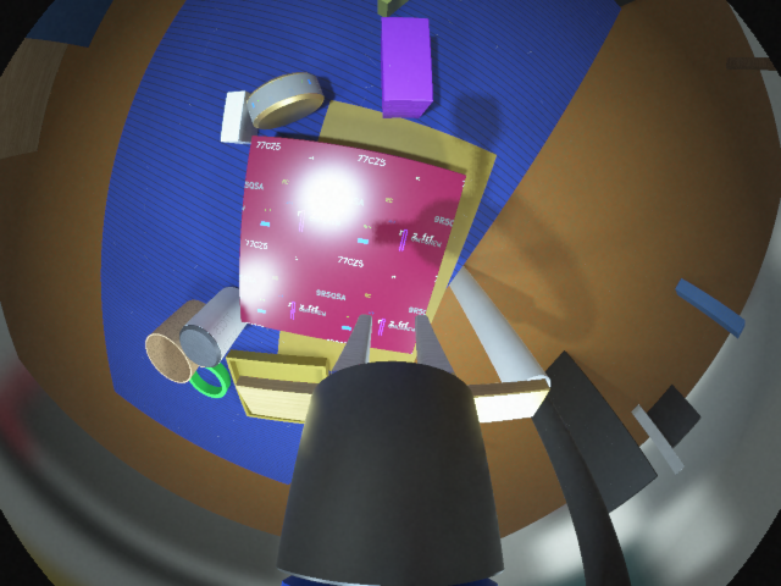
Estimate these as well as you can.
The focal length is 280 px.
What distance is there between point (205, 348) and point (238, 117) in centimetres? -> 27.6
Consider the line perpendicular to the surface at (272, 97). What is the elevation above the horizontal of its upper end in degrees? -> 88
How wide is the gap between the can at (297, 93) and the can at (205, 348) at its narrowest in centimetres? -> 23.1
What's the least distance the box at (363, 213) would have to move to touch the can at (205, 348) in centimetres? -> 1.1
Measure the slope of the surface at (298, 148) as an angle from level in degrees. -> 0
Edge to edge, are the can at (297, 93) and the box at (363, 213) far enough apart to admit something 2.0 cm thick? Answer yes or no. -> No.
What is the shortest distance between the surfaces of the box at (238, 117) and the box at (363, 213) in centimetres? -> 2.3
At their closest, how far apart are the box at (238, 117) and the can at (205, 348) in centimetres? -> 21.1
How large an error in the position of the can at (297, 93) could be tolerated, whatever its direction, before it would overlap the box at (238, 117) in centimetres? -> 0.5
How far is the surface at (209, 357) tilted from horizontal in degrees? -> 1
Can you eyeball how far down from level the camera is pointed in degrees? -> 65
